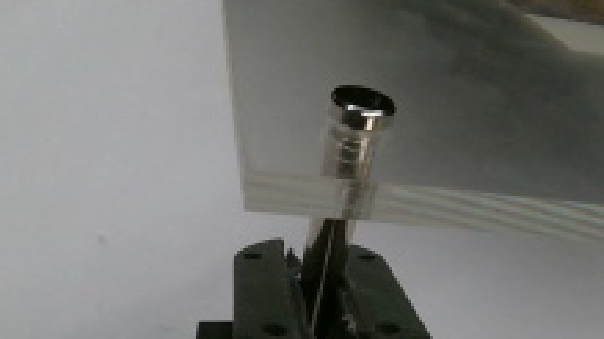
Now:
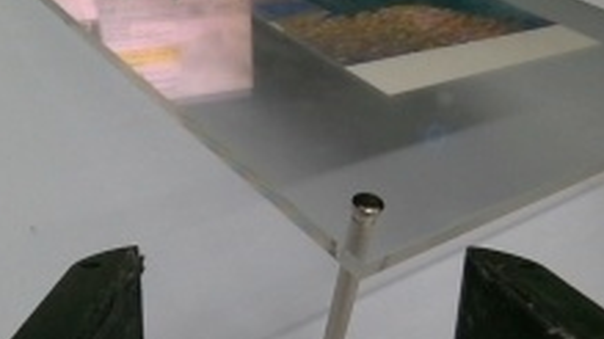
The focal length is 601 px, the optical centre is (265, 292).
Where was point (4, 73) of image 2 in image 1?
[39, 46]
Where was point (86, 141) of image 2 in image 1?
[145, 125]
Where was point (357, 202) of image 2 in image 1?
moved
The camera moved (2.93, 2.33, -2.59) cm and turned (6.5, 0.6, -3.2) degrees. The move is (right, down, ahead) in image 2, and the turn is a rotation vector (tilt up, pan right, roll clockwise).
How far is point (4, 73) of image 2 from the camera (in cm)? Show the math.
Same point in image 1: (39, 46)
Lens distortion: small
Without the rotation = (39, 46) rotated by (-6.5, -0.6, 3.2) degrees = (53, 110)
Parallax in x = 53 - 4 = 49 px
Pixels from centre = 53 - 265 = -212 px
Depth = (focal length * move right - pixels from centre * move ahead) / parallax = (601 * 2.93 - (-212) * (-2.59)) / 49 = (1760.93 - 549.08) / 49 = 1211.85 / 49 = 24.7 cm
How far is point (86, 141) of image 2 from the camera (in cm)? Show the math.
Same point in image 1: (145, 125)
Lens distortion: small
Without the rotation = (145, 125) rotated by (-6.5, -0.6, 3.2) degrees = (149, 190)
Parallax in x = 149 - 86 = 63 px
Pixels from centre = 149 - 265 = -116 px
Depth = (focal length * move right - pixels from centre * move ahead) / parallax = (601 * 2.93 - (-116) * (-2.59)) / 63 = (1760.93 - 300.44) / 63 = 1460.49 / 63 = 23.2 cm
